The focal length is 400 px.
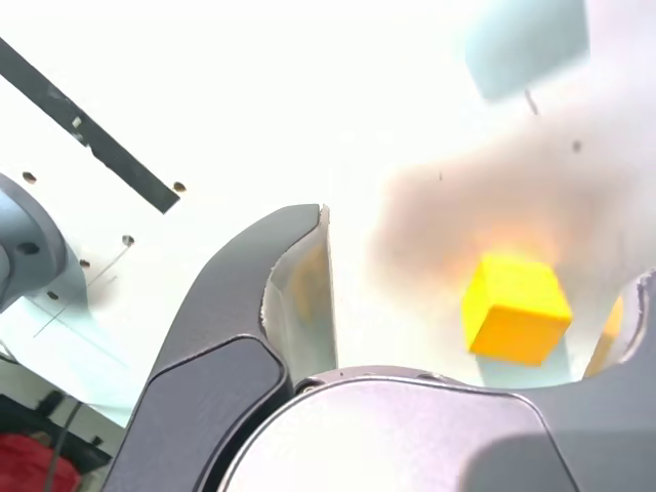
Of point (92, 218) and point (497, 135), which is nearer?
point (497, 135)

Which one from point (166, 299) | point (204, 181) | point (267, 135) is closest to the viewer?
point (267, 135)

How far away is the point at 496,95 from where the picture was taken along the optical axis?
179 millimetres

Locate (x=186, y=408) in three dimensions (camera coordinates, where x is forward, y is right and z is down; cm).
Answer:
(6.4, -2.2, 2.6)

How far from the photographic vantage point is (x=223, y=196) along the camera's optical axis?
0.236 m

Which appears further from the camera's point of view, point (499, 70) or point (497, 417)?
point (499, 70)

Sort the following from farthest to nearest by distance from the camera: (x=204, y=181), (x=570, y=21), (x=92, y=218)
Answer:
(x=92, y=218) > (x=204, y=181) > (x=570, y=21)

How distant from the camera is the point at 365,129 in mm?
199

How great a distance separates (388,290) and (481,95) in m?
0.126

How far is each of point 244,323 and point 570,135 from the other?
180 mm

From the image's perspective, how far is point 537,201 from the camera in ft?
0.671

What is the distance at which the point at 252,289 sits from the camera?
0.083 meters

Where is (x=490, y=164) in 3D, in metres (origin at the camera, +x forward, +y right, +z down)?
(0.198, 0.082, -0.041)

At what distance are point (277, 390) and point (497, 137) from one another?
172 mm

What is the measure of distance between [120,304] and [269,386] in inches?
11.48

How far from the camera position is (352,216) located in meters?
0.230

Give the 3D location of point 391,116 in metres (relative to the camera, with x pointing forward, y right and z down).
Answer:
(0.193, 0.032, -0.063)

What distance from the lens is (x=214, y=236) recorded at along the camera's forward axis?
0.838ft

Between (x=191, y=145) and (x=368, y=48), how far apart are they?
4.24 inches

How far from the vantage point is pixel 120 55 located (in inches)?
7.82

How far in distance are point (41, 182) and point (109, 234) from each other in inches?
2.00

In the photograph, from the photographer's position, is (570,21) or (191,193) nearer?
(570,21)

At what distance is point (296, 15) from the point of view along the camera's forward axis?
0.574ft
